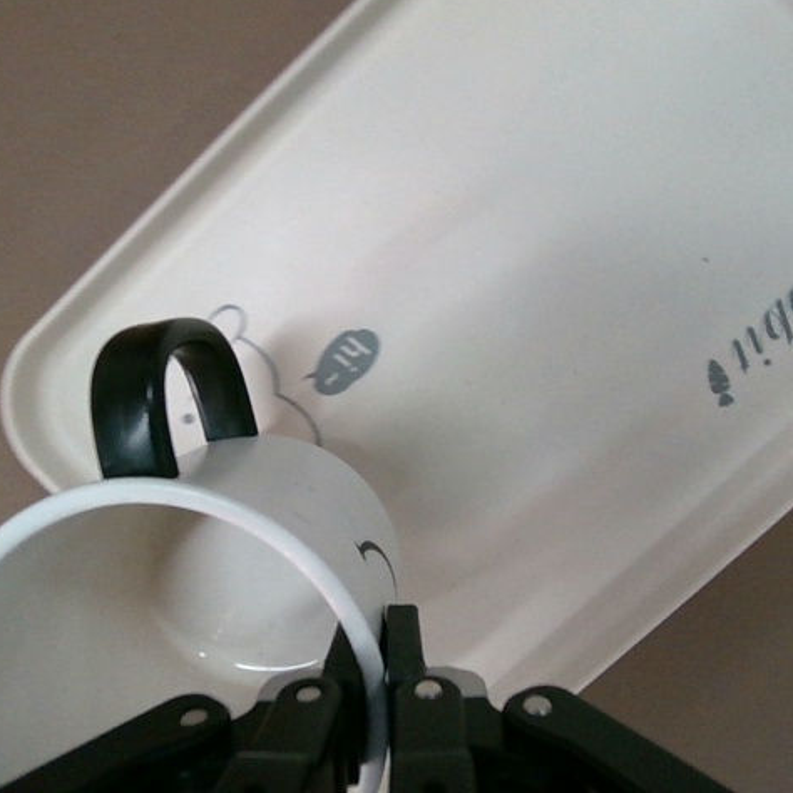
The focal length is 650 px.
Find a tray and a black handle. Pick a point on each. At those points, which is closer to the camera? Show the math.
Tray: pixel (591, 265), depth ≈ 22.3 cm
Black handle: pixel (129, 420), depth ≈ 12.7 cm
Compare the depths: 12.7 < 22.3
Closer: black handle
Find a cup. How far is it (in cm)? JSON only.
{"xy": [204, 571], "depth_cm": 18.6}
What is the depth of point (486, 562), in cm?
23.1
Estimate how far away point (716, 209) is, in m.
0.221
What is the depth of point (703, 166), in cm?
21.9
